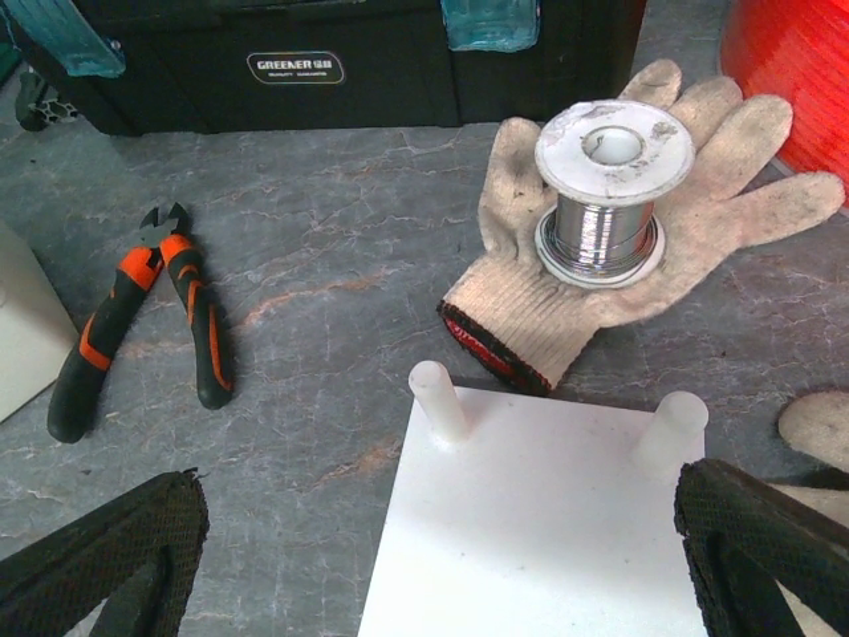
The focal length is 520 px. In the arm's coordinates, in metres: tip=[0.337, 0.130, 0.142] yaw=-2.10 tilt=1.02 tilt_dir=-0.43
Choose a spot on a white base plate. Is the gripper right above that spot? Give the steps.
White base plate: pixel (528, 530)
Where the gripper would land: (478, 561)
Offset right in the picture ~ 0.020 m
Offset up in the picture ~ 0.012 m
Picture right, in the arm's axes = (cos(yaw), sin(yaw)) = (cos(-2.10), sin(-2.10)) = (-0.505, -0.863)
Picture up, in the arm's axes = (-sin(yaw), cos(yaw)) = (0.863, -0.505)
Move = offset right * picture right + offset up * picture up = 0.020 * (-0.505, -0.863) + 0.012 * (0.863, -0.505) = (0.000, -0.023) m
New position = tip + move = (0.337, 0.130) + (0.000, -0.023) = (0.337, 0.107) m
Distance to move = sqrt(0.000**2 + (-0.023)**2) = 0.023 m
Lined up (within 0.02 m)? 0.023 >= 0.02, so no
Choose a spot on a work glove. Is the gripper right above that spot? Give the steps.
Work glove: pixel (523, 321)
Where the gripper would land: (478, 561)
Offset right in the picture ~ 0.025 m
Offset up in the picture ~ 0.102 m
Picture right, in the arm's axes = (cos(yaw), sin(yaw)) = (cos(-2.10), sin(-2.10)) = (-0.505, -0.863)
Picture up, in the arm's axes = (-sin(yaw), cos(yaw)) = (0.863, -0.505)
Move = offset right * picture right + offset up * picture up = 0.025 * (-0.505, -0.863) + 0.102 * (0.863, -0.505) = (0.075, -0.073) m
New position = tip + move = (0.337, 0.130) + (0.075, -0.073) = (0.412, 0.057) m
Distance to move = sqrt(0.075**2 + (-0.073)**2) = 0.105 m
Lined up (within 0.02 m)? 0.105 >= 0.02, so no
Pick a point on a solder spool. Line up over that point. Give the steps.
Solder spool: pixel (612, 155)
Where the gripper would land: (478, 561)
Offset right in the picture ~ 0.068 m
Offset up in the picture ~ 0.147 m
Picture right, in the arm's axes = (cos(yaw), sin(yaw)) = (cos(-2.10), sin(-2.10)) = (-0.505, -0.863)
Picture up, in the arm's axes = (-sin(yaw), cos(yaw)) = (0.863, -0.505)
Move = offset right * picture right + offset up * picture up = 0.068 * (-0.505, -0.863) + 0.147 * (0.863, -0.505) = (0.093, -0.133) m
New position = tip + move = (0.337, 0.130) + (0.093, -0.133) = (0.430, -0.003) m
Distance to move = sqrt(0.093**2 + (-0.133)**2) = 0.162 m
Lined up before moving (within 0.02 m)? 0.162 >= 0.02, so no
